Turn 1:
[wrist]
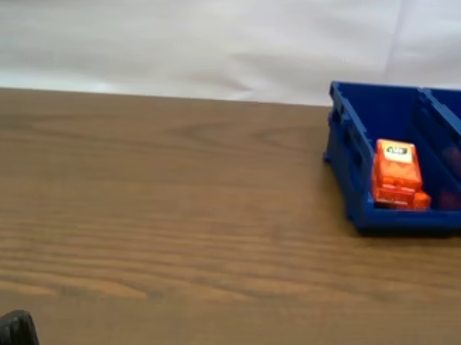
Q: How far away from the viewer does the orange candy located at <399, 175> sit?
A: Approximately 39.8cm
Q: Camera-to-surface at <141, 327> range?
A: Approximately 30.0cm
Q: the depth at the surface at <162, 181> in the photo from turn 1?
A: Approximately 44.5cm
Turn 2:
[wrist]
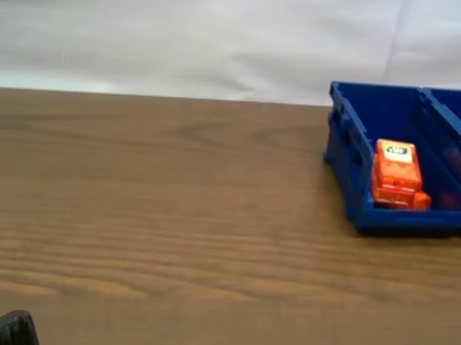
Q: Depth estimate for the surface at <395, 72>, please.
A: Approximately 59.6cm
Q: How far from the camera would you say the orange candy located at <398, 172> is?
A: Approximately 40.0cm
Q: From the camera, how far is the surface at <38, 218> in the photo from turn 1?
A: Approximately 38.7cm
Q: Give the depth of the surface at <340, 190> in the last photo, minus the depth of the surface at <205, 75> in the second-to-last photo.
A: -15.4cm
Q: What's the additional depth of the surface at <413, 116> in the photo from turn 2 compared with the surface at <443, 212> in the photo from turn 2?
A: Approximately 10.8cm
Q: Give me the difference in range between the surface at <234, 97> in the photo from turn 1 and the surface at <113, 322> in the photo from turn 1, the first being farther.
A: Approximately 31.4cm
